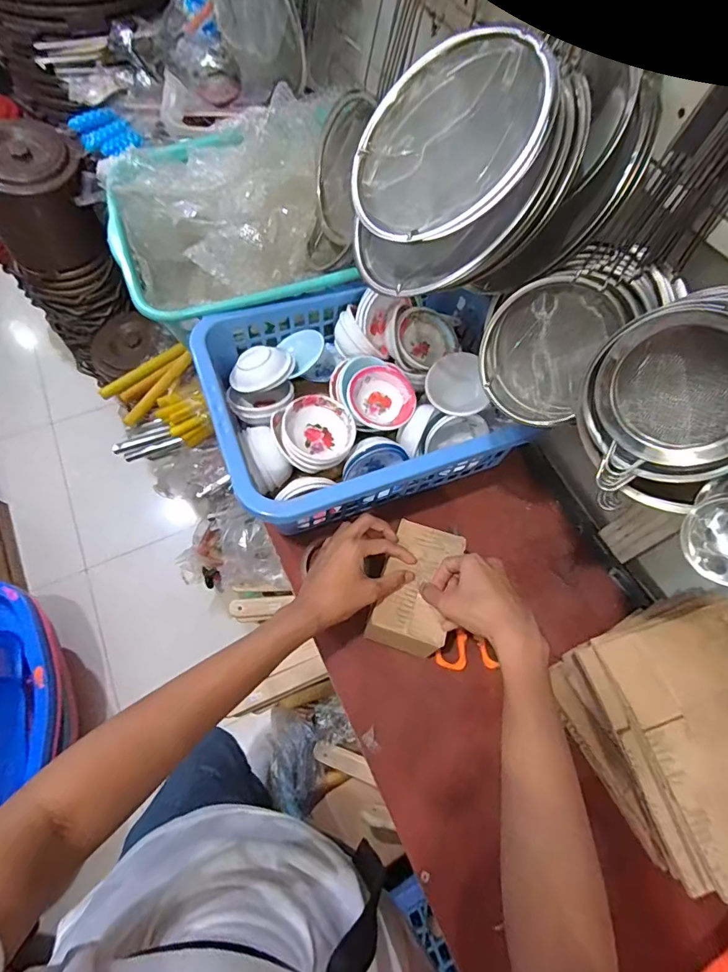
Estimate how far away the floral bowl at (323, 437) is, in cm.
59.9
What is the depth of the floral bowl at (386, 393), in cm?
62.3
